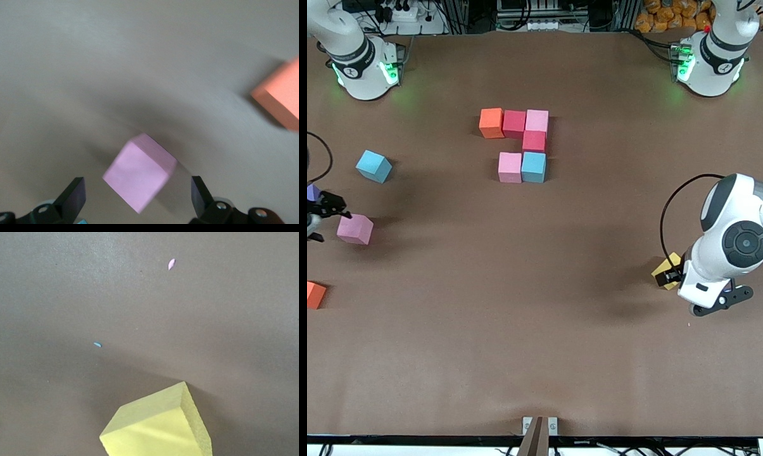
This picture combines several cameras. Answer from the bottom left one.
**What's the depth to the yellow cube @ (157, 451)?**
It's 19.7 centimeters away.

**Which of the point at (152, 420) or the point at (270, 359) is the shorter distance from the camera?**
Should be the point at (152, 420).

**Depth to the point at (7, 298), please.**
Its depth is about 26.3 centimeters.

